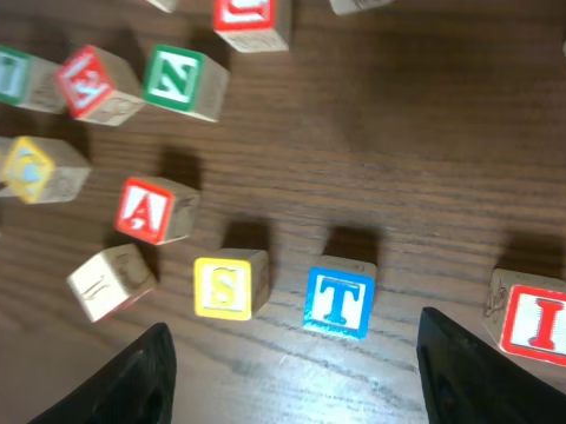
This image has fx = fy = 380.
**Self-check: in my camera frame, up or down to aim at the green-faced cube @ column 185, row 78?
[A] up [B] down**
A

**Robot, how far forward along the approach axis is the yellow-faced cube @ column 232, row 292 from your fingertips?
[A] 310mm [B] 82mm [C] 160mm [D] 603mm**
B

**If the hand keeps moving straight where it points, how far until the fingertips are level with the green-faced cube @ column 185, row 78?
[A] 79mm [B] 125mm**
B

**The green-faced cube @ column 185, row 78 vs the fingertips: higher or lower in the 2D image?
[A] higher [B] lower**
A

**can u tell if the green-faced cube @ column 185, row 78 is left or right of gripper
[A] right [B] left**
B

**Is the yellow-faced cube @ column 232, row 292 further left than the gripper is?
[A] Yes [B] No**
A

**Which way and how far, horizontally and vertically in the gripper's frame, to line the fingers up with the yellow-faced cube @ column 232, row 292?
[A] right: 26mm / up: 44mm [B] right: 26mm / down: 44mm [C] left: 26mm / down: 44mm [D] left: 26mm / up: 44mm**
C

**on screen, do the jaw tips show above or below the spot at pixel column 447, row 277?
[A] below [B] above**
A

